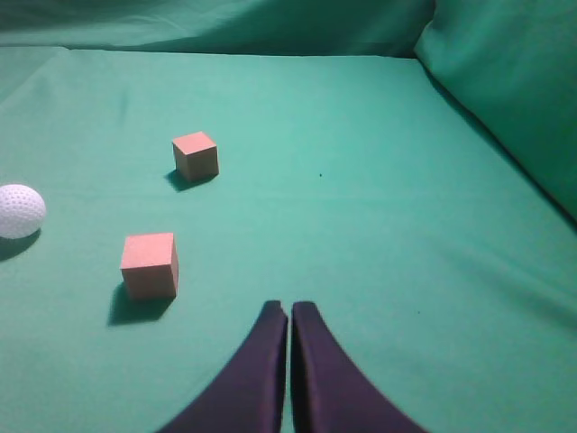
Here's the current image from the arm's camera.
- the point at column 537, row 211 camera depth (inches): 14.8
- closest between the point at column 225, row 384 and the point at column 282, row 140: point at column 225, row 384
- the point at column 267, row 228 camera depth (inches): 13.5
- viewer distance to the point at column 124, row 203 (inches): 14.2
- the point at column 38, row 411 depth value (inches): 8.8
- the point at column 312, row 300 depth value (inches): 11.4
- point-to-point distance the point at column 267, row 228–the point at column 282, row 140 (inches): 5.5
